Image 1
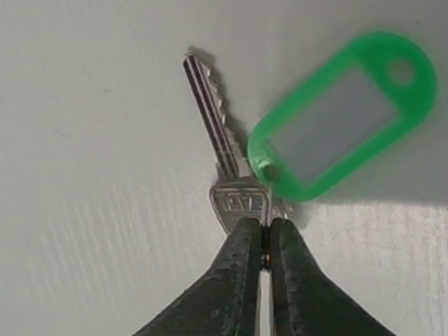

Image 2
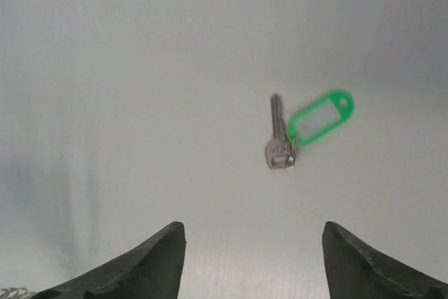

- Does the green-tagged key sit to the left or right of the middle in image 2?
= right
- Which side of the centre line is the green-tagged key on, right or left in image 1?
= right
